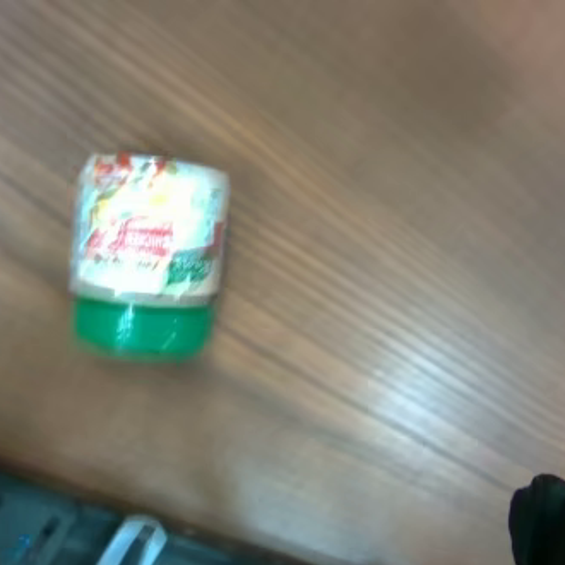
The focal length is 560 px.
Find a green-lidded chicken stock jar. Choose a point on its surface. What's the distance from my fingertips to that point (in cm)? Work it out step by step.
Where the fingertips would meet: pixel (255, 505), depth ≈ 9.5 cm
Green-lidded chicken stock jar: pixel (149, 197), depth ≈ 23.3 cm
Ahead = object depth − fingertip depth = 23.3 − 9.5 = 13.8 cm
Right of the fingertips ≈ -4.6 cm
Down from the fingertips ≈ -8.0 cm
Straight-line distance = √(ahead² + right² + down²) = √(13.8² + (-4.6)² + (-8.0)²) = 16.6 cm
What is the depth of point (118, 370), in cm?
30.6
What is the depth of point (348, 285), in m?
0.344
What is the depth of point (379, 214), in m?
0.343
